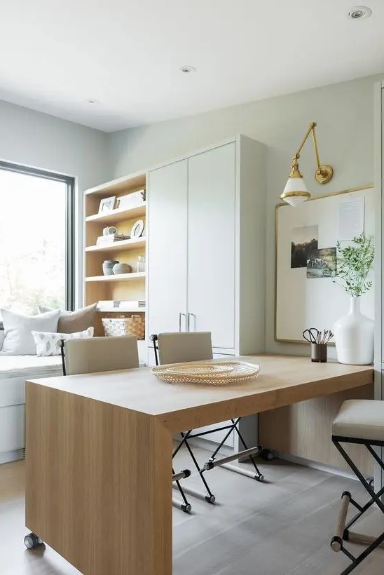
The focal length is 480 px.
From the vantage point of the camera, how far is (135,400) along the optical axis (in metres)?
1.64

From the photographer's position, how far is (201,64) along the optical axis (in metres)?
3.10

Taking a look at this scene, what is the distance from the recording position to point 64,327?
13.6ft

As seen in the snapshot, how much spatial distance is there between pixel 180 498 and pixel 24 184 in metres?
3.23

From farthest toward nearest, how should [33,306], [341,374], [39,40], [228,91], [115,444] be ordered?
[33,306] → [228,91] → [39,40] → [341,374] → [115,444]

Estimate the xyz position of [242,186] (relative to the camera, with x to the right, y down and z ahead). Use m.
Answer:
(0.35, -0.70, 3.28)

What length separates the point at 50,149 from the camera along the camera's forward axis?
453 centimetres

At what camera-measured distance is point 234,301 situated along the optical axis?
129 inches

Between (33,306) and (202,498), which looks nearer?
(202,498)

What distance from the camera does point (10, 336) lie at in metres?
3.97

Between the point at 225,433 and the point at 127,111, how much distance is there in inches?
111

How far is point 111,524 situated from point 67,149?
12.7 ft

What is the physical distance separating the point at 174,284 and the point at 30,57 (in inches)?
73.7

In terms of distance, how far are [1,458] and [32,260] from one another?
1949mm

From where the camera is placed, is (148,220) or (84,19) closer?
(84,19)

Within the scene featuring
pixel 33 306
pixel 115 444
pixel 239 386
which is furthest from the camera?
pixel 33 306

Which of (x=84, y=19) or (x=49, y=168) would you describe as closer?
(x=84, y=19)

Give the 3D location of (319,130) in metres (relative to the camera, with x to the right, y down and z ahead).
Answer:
(0.86, -1.06, 3.20)

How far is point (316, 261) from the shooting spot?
317 centimetres

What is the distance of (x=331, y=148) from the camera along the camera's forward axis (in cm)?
313

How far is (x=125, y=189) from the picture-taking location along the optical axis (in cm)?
465

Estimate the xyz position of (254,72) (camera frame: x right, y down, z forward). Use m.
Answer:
(0.41, -1.41, 3.13)

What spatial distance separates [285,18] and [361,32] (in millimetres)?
420
